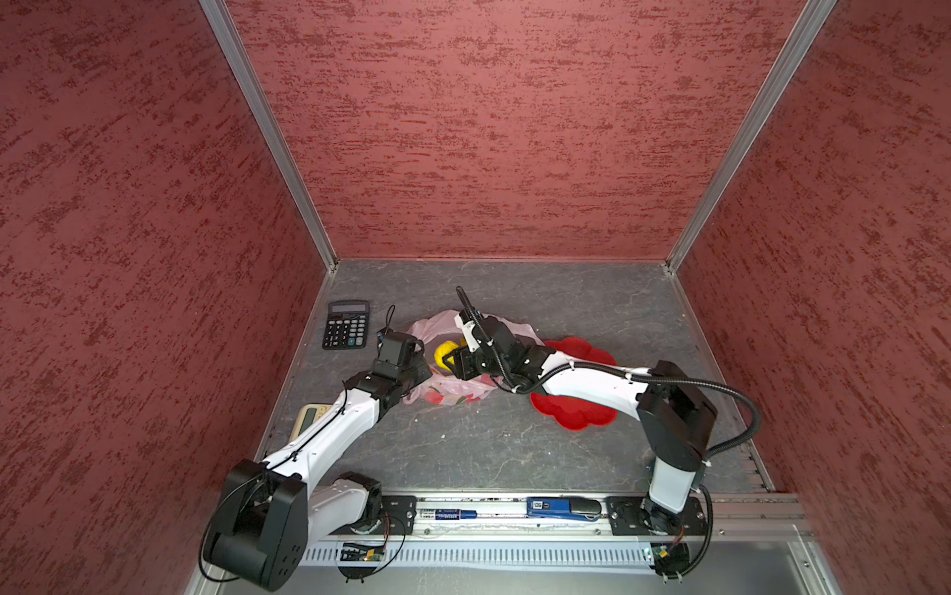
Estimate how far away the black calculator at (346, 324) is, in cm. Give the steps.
Opposite edges: (324, 324), (368, 324)
Actual span ≈ 12.9 cm
Apparent span = 368 − 324 = 44 px
Focal length ≈ 360 px
Depth = focal length × actual span / apparent span = 360 × 12.9 / 44 = 105.5 cm
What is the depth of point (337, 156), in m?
0.976
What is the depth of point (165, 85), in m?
0.628
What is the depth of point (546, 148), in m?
0.945
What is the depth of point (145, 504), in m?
0.591
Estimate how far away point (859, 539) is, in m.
0.650
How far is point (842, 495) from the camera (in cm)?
68.1
